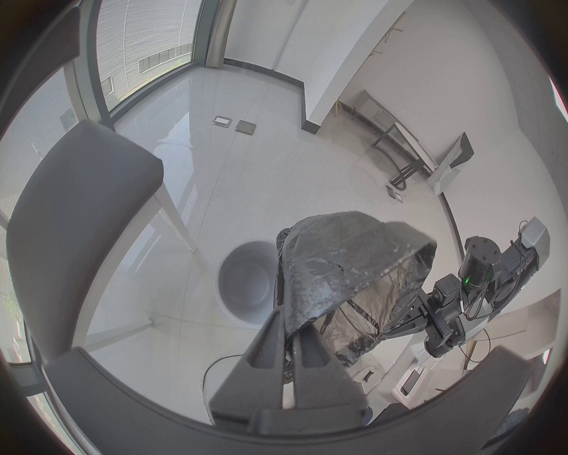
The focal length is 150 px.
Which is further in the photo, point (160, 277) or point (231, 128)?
point (231, 128)

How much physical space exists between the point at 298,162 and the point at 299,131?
405 millimetres

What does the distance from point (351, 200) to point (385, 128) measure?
6.000 feet

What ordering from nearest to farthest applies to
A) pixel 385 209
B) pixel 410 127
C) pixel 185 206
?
1. pixel 185 206
2. pixel 385 209
3. pixel 410 127

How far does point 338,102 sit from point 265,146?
1.69 m

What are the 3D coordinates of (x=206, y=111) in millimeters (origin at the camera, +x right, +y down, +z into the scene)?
(-548, -824, 841)

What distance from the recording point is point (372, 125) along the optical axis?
1.86 metres

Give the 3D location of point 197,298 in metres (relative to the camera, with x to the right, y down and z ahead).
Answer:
(-0.314, 0.253, 0.482)

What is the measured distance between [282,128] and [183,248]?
1071 mm

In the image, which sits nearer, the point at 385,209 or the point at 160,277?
the point at 160,277

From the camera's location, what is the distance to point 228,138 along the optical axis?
2.670 ft

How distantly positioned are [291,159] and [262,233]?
55.2 centimetres

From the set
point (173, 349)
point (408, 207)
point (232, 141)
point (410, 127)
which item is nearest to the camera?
point (173, 349)

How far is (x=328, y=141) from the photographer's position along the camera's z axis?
4.022 ft

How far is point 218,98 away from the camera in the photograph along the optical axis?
0.95m

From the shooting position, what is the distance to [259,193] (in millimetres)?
748

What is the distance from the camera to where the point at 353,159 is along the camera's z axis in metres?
1.27

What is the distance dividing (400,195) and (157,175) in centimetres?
195.7

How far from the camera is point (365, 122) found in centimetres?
193.5

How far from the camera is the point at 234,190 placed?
2.299 feet

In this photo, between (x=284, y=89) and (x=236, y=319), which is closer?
(x=236, y=319)

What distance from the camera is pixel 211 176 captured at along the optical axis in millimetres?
684

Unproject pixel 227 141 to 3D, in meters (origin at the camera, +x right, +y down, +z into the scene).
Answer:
(-0.332, -0.519, 0.806)
